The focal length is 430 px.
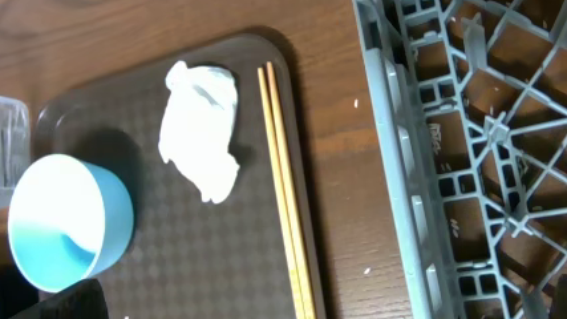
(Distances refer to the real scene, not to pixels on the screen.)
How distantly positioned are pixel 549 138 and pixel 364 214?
0.139 m

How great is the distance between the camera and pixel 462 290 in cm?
27.7

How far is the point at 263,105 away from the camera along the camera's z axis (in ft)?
1.203

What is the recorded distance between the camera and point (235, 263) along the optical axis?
14.62 inches

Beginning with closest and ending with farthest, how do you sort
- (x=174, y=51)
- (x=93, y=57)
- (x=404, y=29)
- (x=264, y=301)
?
(x=404, y=29) < (x=264, y=301) < (x=174, y=51) < (x=93, y=57)

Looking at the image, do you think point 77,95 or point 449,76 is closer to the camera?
point 449,76

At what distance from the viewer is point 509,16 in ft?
0.890

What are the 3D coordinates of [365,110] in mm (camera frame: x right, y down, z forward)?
(65, -38, 331)

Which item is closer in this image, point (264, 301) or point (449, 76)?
point (449, 76)

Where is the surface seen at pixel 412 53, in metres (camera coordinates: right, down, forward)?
(0.093, -0.076, 0.302)

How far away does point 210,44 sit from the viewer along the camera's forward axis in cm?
40.0

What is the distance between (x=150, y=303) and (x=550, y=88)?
0.375 metres

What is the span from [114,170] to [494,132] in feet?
1.140

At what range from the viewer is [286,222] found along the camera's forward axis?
0.347m

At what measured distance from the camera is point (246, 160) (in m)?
0.374

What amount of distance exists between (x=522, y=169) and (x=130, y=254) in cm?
34.8

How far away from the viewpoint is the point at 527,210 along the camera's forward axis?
260 mm

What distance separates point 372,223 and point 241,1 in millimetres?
227

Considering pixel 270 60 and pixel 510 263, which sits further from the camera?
pixel 270 60

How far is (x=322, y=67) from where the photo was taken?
350 mm

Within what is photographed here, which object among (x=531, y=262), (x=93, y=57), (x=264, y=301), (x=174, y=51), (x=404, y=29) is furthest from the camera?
(x=93, y=57)

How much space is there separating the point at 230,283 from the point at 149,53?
9.13 inches

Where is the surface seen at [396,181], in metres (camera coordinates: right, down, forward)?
(0.058, 0.011, 0.218)
